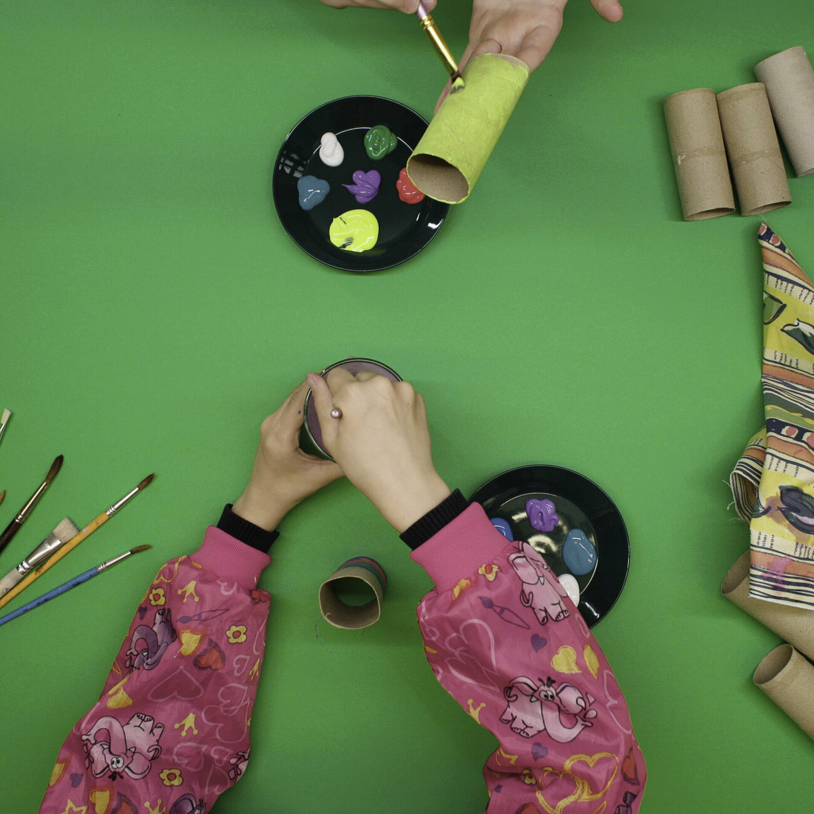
In the depth comparison of the black knit cuff @ [434, 520] and the black plate @ [339, 200], the closer one is the black knit cuff.
In the depth comparison of the spot at pixel [596, 305] and the toilet paper roll @ [467, 129], the closer one is the toilet paper roll @ [467, 129].
The camera is separated from the spot at pixel [294, 37] by 0.71 m.
The distance between the lens and the spot at pixel [248, 306] is 0.71 m.
The z-distance from the camera to the spot at pixel [397, 331] is 0.70 m.
Straight-line distance, the toilet paper roll @ [467, 129] to the spot at pixel [596, 305]: 0.24 m.
